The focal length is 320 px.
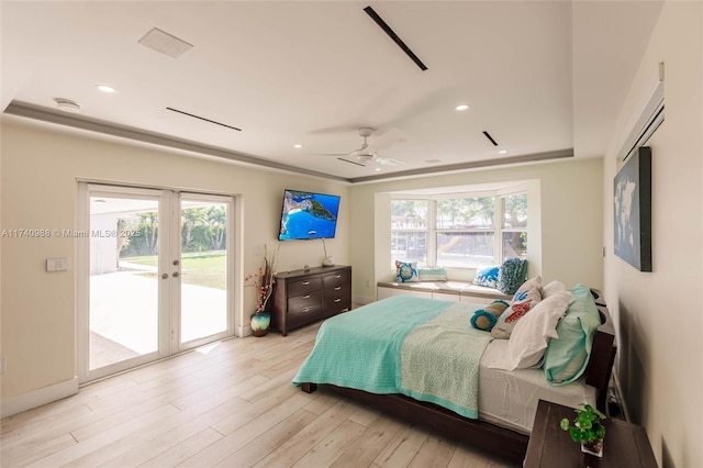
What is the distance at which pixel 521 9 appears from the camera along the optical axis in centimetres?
142

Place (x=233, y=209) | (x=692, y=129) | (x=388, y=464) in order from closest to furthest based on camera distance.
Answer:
(x=692, y=129) < (x=388, y=464) < (x=233, y=209)

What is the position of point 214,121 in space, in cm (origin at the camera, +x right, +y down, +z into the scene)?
(-123, -101, 286)

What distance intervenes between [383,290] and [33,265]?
4.60m

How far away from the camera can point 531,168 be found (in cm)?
438

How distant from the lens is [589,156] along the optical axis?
3869mm

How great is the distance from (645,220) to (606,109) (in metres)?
1.27

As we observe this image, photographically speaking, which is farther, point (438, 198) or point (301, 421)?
point (438, 198)

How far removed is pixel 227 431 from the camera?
7.64ft

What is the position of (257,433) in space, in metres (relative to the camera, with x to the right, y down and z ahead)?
(-0.68, 1.44, 2.31)

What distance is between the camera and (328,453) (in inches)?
82.9

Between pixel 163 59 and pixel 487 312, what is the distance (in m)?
2.94

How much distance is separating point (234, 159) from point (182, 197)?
2.50 feet

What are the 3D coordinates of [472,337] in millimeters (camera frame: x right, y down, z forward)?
(943, 806, 2477)

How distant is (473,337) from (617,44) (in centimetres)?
198

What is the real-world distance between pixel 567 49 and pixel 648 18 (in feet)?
1.35

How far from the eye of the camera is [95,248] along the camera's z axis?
316 centimetres

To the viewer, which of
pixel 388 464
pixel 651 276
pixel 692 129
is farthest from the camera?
pixel 388 464

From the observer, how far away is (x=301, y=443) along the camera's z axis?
2.21 meters

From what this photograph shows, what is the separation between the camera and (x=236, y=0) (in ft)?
4.49

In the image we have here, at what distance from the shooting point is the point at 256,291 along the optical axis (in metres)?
4.56

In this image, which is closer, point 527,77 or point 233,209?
point 527,77

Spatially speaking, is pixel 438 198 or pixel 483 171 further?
pixel 438 198
